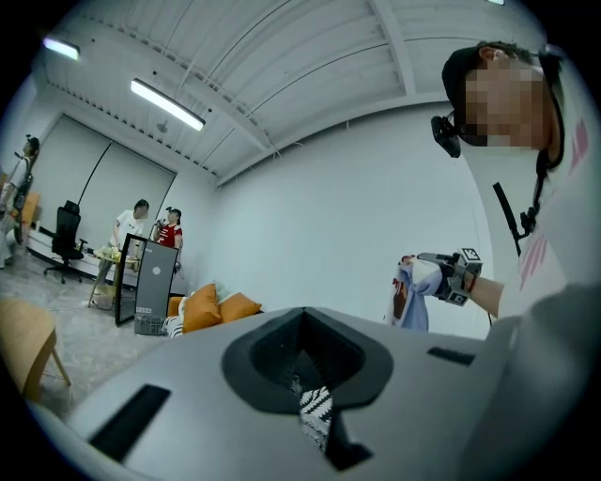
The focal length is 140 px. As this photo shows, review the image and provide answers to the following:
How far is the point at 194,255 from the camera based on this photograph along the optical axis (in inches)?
93.14

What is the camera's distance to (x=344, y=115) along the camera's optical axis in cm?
114.3

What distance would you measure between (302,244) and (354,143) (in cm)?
113.4

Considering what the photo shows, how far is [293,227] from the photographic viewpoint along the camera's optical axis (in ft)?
4.192

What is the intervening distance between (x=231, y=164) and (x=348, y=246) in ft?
8.876

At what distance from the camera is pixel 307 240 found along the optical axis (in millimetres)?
1146

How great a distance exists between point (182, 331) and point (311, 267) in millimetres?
1051

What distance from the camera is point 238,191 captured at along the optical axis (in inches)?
88.79

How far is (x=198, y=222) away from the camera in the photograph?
2.474 meters

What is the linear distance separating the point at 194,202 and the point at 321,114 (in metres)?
2.711

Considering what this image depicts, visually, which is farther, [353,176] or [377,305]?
[353,176]

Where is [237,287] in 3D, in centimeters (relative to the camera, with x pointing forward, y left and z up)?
(144.8, 69.6, -52.8)

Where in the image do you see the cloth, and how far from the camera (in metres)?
(410,299), 0.335 metres

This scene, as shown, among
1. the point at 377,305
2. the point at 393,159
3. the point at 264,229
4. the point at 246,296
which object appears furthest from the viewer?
the point at 264,229

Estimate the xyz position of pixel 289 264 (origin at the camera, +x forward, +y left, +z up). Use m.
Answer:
(1.164, 0.086, -0.210)

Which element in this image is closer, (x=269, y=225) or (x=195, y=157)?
(x=269, y=225)

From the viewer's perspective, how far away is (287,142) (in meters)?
1.616

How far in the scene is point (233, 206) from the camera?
2.175 metres
